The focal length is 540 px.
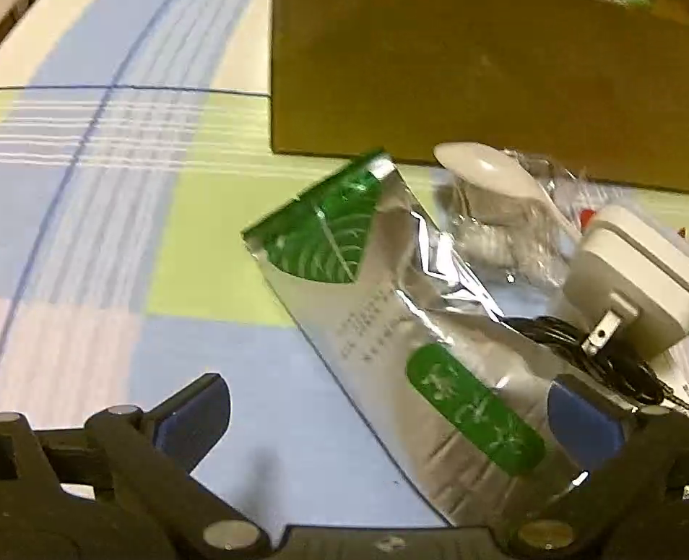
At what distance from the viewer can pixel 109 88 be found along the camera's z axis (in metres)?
0.335

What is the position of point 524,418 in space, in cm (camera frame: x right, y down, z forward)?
(6.6, 5.2, 18.7)

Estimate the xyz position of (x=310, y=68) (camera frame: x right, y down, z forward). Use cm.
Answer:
(-1.9, -10.7, 26.0)

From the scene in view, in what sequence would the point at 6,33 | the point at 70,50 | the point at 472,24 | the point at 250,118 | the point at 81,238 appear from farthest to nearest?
the point at 6,33 > the point at 70,50 > the point at 250,118 > the point at 81,238 > the point at 472,24

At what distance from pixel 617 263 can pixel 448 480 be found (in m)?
0.104

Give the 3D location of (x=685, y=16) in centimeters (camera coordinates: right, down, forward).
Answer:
(29.1, -22.6, 35.6)

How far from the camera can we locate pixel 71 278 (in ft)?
0.821

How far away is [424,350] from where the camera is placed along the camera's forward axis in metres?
0.196

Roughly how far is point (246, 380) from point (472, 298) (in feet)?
0.341

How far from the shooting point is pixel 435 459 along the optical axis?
0.192 meters

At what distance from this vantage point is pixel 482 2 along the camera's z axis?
0.222 meters

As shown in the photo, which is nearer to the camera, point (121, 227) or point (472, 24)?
point (472, 24)

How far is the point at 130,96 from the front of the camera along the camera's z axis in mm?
332

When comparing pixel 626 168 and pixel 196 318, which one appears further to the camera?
pixel 626 168

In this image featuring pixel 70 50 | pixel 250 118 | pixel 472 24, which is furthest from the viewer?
pixel 70 50

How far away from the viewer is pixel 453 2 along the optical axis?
0.735 ft

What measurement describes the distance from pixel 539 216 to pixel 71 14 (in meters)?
0.413

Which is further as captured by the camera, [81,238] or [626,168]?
[626,168]

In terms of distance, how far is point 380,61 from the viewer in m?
0.255

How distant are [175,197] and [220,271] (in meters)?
0.057

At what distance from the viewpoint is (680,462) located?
0.254 ft

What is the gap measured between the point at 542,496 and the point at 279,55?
23.3cm

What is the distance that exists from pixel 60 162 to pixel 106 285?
4.04 inches
